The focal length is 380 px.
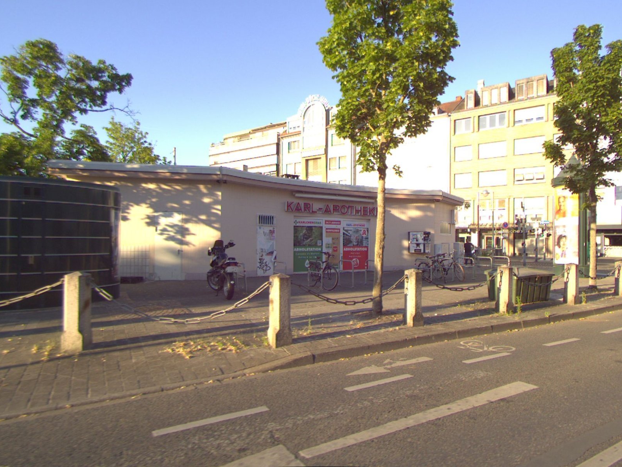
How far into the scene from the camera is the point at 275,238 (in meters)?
16.5

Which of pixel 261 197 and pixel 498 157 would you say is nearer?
pixel 261 197

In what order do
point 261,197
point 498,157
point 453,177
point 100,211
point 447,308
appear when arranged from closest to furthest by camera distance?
point 447,308, point 100,211, point 261,197, point 498,157, point 453,177

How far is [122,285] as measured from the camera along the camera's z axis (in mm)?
11964

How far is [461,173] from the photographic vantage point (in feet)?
148

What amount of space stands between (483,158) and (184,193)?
38853mm

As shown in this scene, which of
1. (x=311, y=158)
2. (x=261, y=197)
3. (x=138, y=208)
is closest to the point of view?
(x=138, y=208)

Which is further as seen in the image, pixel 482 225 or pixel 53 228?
pixel 482 225

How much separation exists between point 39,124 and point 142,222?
7.97m

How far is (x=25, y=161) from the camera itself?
19.0m

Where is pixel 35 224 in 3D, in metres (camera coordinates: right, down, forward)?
(-5.81, -0.18, 8.29)

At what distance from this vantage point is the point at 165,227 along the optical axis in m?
14.1

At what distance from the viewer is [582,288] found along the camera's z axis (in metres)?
11.5

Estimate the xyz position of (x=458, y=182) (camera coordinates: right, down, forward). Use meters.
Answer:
(17.74, -5.88, 45.38)

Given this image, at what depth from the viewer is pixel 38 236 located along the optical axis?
27.2ft

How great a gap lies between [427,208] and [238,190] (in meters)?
10.1

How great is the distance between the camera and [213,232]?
14400 mm

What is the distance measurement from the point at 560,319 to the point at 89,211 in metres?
10.9

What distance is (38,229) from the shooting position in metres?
8.27

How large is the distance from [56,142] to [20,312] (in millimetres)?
16084

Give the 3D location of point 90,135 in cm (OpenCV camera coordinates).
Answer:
(-1168, -500, 2081)

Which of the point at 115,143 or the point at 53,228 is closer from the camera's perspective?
the point at 53,228

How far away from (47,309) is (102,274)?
1378 millimetres
